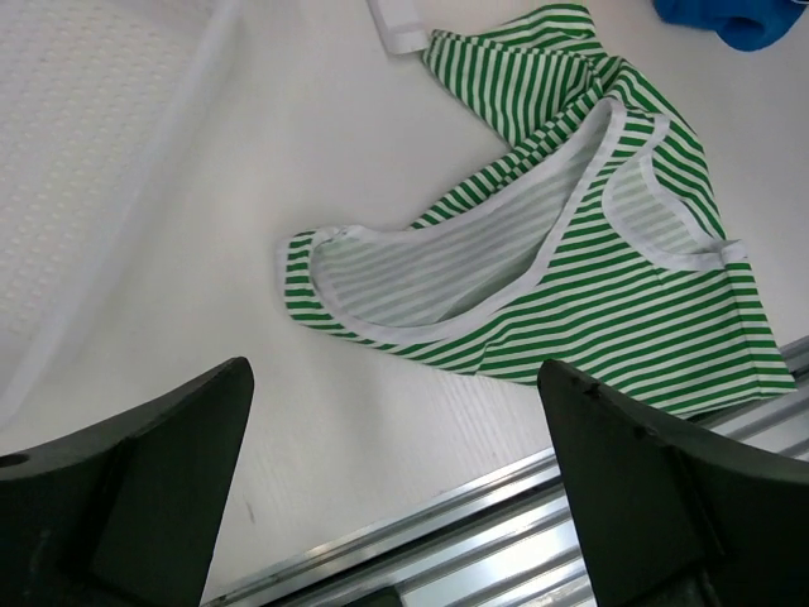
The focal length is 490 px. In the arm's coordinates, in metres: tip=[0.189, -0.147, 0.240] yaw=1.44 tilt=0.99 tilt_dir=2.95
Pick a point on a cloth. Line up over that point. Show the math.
Cloth: at (579, 252)
Spot straight below the gripper: (375, 370)
Gap right in the image ≈ 0.154 m
Gap up in the image ≈ 0.090 m
Image right, in the arm's axes = (cos(yaw), sin(yaw)) = (cos(1.44), sin(1.44)) = (0.130, 0.991)
Image up, in the arm's axes = (-sin(yaw), cos(yaw)) = (-0.991, 0.130)
Move = gap right × image right + gap up × image up = 0.154 × (0.130, 0.991) + 0.090 × (-0.991, 0.130) = (-0.069, 0.164) m
Target = tip + move = (0.189, -0.147) + (-0.069, 0.164) = (0.120, 0.017) m
Length of the move = √((-0.069)² + 0.164²) = 0.178 m
Lined up before the move (within 0.02 m)? 0.178 ≥ 0.02, so no
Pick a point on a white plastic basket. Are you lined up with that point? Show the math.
White plastic basket: at (110, 82)
Spot straight below the gripper: (375, 370)
Gap right in the image ≈ -0.209 m
Gap up in the image ≈ 0.219 m
Image right, in the arm's axes = (cos(yaw), sin(yaw)) = (cos(1.44), sin(1.44)) = (0.130, 0.991)
Image up, in the arm's axes = (-sin(yaw), cos(yaw)) = (-0.991, 0.130)
Move = gap right × image right + gap up × image up = -0.209 × (0.130, 0.991) + 0.219 × (-0.991, 0.130) = (-0.244, -0.179) m
Target = tip + move = (0.189, -0.147) + (-0.244, -0.179) = (-0.055, -0.326) m
Length of the move = √((-0.244)² + (-0.179)²) = 0.303 m
Lined up (within 0.02 m)? 0.303 ≥ 0.02, so no
